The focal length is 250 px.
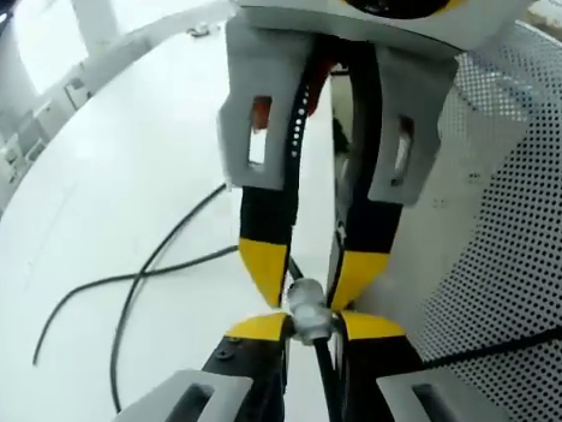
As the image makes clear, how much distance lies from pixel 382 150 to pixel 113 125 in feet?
2.491

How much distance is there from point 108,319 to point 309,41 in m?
0.344

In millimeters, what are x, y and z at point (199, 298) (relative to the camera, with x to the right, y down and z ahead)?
(-86, 91, 247)

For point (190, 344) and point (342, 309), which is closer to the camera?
point (342, 309)

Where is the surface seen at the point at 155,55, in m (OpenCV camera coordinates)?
(-0.750, -0.859, 1.128)

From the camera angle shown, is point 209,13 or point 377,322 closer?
point 377,322

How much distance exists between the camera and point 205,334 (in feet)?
0.727

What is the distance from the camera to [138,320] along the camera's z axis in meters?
0.239

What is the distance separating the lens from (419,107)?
0.074 meters

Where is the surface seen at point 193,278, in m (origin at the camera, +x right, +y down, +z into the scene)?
(-0.097, 0.074, 0.262)

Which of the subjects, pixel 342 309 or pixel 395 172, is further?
pixel 342 309

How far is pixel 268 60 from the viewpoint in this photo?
7.6 centimetres

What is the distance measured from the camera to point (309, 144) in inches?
14.21

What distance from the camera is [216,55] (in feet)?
2.560

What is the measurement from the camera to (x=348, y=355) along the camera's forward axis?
0.232 feet

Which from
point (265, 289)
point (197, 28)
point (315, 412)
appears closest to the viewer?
point (265, 289)

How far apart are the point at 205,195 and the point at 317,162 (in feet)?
0.517

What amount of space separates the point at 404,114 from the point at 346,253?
5.8cm

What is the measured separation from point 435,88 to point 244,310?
231 millimetres

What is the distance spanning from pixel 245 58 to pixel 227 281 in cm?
22.2

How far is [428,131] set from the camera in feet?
0.253

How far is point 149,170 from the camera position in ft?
1.320

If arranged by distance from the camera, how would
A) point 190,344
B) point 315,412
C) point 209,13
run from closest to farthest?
point 315,412 → point 190,344 → point 209,13
